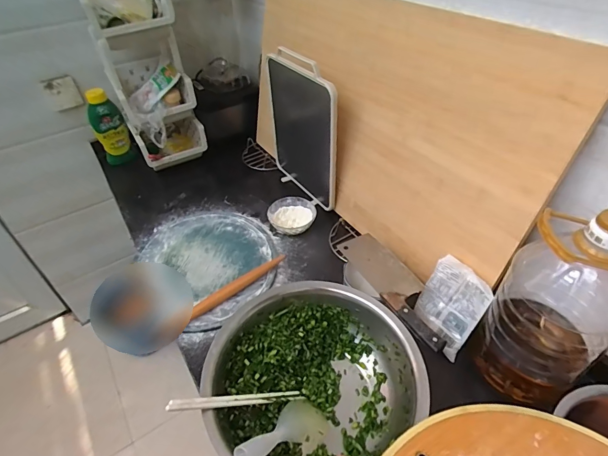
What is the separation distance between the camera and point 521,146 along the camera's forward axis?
56.5 cm

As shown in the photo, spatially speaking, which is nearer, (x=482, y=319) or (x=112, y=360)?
(x=482, y=319)

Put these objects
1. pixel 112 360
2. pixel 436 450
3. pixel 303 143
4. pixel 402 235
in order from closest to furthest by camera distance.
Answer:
pixel 436 450
pixel 402 235
pixel 303 143
pixel 112 360

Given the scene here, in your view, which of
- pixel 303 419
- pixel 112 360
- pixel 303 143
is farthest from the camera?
pixel 112 360

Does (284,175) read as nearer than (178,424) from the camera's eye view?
Yes

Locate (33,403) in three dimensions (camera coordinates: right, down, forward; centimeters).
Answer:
(-105.9, 68.5, 144.0)

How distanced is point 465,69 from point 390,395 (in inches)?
22.40

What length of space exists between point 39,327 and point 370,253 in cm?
159.1

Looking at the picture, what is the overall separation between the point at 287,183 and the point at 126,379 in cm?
107.0

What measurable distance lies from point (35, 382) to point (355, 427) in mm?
1469

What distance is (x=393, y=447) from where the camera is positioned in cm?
50.3

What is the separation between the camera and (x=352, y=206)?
0.935 metres

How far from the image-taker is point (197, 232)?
0.963m

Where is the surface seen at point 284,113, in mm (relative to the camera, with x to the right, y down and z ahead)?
(-56, -336, 1057)

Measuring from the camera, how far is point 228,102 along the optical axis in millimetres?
1217

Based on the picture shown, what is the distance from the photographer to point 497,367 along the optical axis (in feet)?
2.109

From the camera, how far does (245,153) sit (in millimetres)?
1235

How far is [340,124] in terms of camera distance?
34.75 inches

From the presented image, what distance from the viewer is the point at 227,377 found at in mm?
630

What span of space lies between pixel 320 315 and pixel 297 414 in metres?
0.182

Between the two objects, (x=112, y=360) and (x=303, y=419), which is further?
(x=112, y=360)

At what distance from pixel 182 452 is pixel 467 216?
1.235 metres

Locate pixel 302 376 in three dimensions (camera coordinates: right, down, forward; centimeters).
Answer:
(-0.3, 26.7, 66.9)
